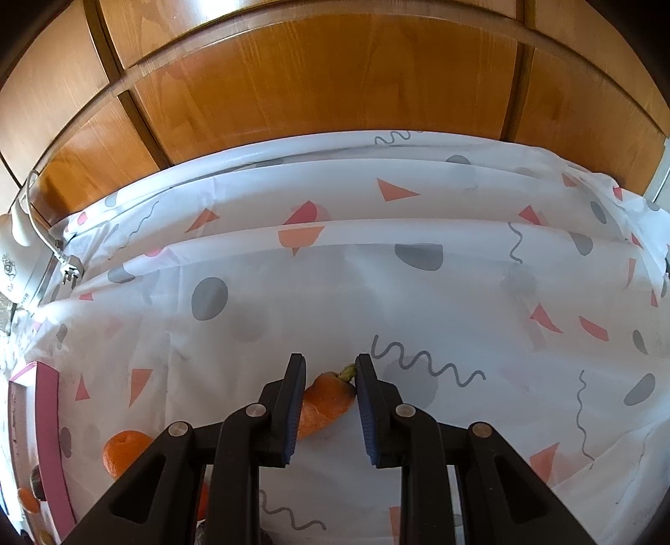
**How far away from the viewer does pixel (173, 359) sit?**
14.3 cm

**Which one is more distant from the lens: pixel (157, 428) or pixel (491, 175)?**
pixel (491, 175)

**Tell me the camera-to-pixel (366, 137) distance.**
19.8 cm

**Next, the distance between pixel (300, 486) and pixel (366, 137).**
26.0 cm

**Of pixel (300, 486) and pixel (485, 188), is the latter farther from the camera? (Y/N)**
Y

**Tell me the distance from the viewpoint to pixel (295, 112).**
19.1 cm

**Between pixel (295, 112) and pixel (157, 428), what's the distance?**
27.3 cm

